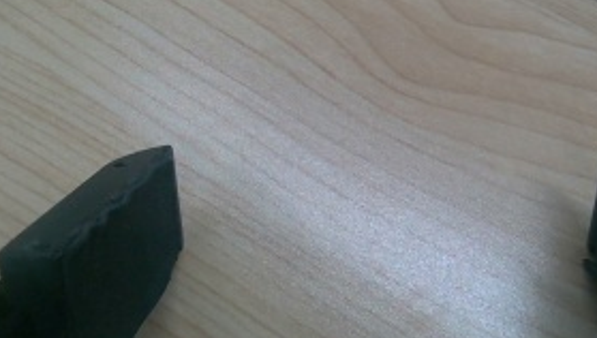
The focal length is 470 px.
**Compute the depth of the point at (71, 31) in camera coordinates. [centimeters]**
About 13.2 cm.

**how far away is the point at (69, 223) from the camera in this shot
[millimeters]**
Around 64 mm.

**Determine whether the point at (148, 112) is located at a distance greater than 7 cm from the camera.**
Yes

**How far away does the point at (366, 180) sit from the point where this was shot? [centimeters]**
The depth is 10.6 cm.

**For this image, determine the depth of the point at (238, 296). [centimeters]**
I'd say 9.8 cm.

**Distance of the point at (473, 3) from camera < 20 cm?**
Yes

